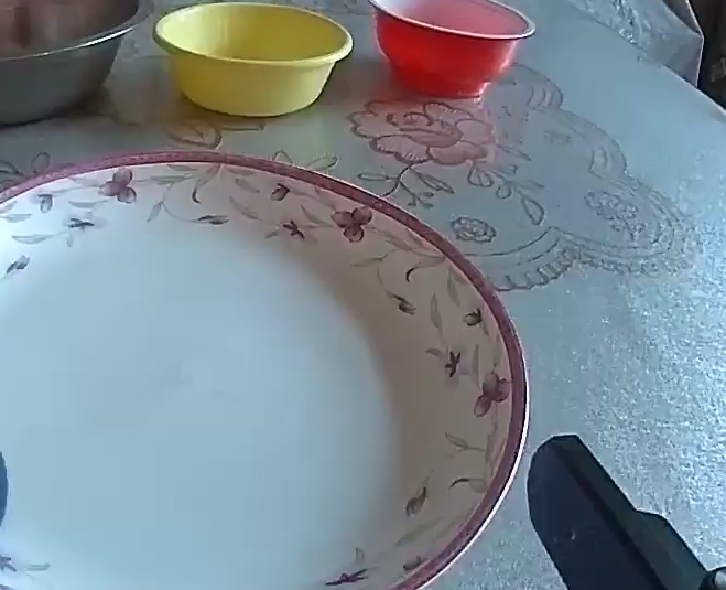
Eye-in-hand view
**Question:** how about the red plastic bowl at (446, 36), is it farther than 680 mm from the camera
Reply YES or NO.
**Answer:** NO

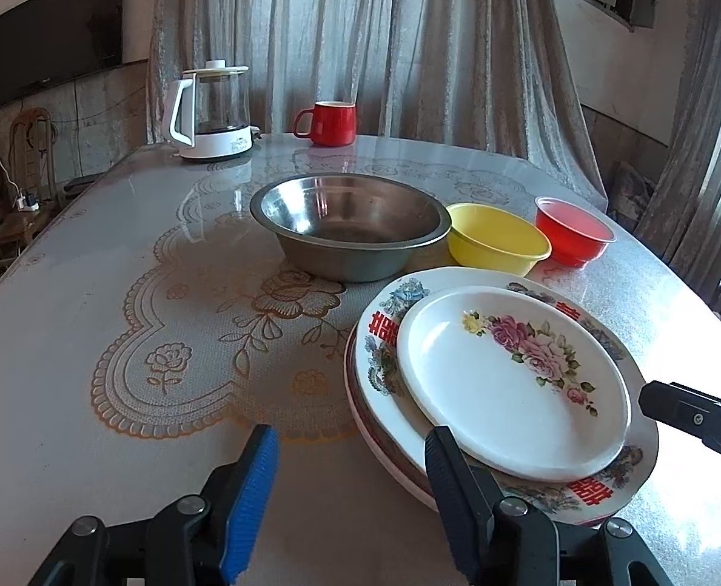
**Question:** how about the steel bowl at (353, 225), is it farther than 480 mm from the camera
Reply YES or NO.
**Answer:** NO

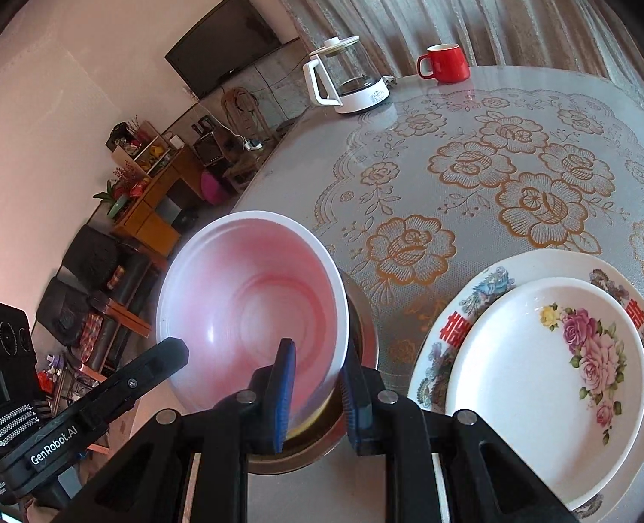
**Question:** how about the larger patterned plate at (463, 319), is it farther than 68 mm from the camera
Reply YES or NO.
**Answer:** YES

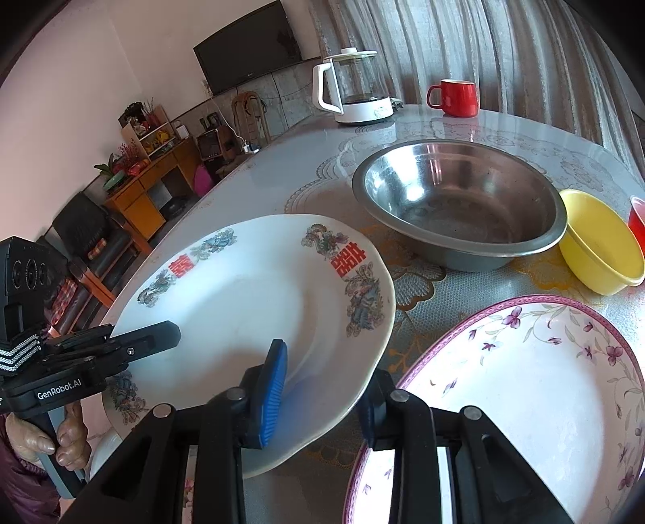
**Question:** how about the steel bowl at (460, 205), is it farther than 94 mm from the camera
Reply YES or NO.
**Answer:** YES

